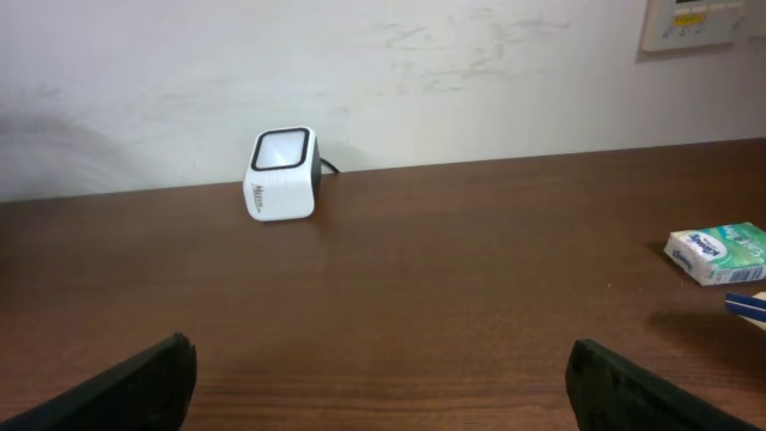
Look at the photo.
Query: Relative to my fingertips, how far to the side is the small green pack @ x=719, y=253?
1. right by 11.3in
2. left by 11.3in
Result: 1. right by 11.3in
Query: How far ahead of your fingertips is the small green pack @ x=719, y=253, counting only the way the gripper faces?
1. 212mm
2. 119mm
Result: 1. 212mm
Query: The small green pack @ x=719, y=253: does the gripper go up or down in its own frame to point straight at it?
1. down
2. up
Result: 1. down
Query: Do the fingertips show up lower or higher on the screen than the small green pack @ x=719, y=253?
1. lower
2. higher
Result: 1. lower
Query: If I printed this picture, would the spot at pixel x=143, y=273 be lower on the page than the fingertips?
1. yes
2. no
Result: 2. no
